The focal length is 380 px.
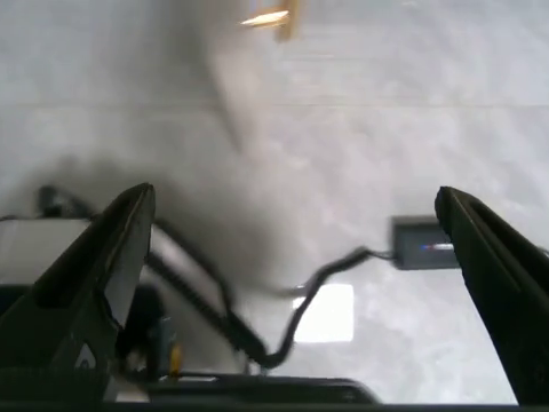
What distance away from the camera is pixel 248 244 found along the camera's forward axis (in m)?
0.799

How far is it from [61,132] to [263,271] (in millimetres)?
525

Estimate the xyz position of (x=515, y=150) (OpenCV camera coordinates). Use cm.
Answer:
(52.8, -12.2, 82.2)

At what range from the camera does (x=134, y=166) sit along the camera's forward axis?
0.794 m

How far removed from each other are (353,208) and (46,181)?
658mm

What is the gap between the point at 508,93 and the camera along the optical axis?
83.8 centimetres

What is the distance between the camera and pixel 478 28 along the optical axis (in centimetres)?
84.5

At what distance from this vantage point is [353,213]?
0.800 m

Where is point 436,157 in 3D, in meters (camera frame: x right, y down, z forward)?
(0.350, -0.106, 0.812)

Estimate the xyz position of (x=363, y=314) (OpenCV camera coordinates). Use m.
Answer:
(0.189, 0.230, 0.801)

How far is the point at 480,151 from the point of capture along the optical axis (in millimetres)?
819

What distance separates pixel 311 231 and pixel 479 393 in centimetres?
50.3

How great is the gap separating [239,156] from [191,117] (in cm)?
13.2

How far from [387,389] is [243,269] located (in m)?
0.399

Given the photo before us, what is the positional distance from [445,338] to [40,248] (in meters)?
0.788

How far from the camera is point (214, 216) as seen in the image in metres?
0.797

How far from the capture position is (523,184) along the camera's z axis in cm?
80.9

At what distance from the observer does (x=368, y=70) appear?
2.710 feet
